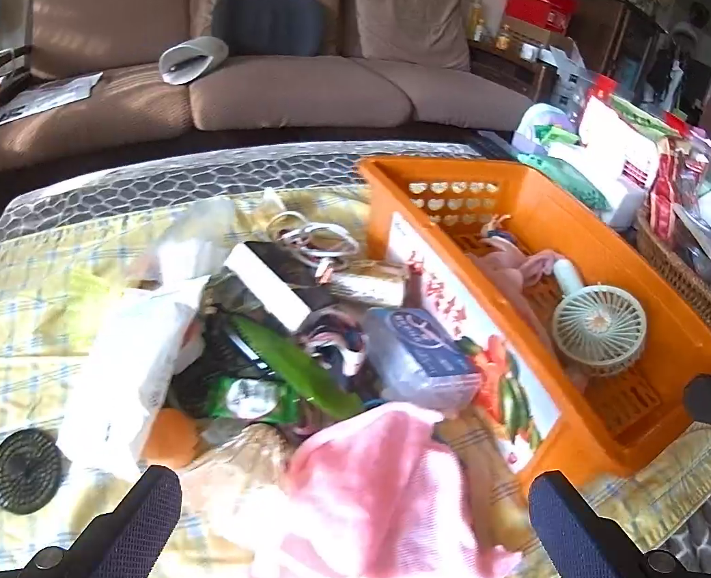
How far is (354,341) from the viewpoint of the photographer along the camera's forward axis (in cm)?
26.2

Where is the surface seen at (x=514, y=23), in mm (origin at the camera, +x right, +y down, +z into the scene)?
(850, -1490, 1859)

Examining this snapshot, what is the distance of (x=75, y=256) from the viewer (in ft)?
1.207

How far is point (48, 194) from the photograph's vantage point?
1.540 ft

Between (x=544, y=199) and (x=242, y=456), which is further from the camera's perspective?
(x=544, y=199)

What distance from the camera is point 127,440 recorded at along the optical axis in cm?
19.4

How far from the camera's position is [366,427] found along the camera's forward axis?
0.225 meters

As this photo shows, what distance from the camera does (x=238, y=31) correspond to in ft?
3.801

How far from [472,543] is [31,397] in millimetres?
325

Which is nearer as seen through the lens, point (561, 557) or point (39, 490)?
point (561, 557)

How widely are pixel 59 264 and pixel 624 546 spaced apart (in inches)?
18.76

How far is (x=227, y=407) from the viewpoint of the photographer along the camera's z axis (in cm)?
23.7

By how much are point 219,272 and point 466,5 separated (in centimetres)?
205.5

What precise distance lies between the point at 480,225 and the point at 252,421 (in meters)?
0.354

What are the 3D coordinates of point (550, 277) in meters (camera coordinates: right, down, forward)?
(0.209, -0.018, 0.421)

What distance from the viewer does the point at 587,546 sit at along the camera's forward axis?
0.066 meters

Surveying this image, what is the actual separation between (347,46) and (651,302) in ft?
5.042

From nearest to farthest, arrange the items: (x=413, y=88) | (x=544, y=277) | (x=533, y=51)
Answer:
(x=544, y=277) < (x=413, y=88) < (x=533, y=51)

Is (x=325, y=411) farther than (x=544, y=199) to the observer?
No

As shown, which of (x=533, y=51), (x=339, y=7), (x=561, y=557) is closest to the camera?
(x=561, y=557)

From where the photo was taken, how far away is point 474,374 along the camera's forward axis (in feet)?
0.927

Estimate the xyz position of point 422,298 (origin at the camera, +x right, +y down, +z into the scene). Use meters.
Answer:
(0.056, 0.007, 0.350)

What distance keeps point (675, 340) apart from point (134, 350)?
17.48 inches
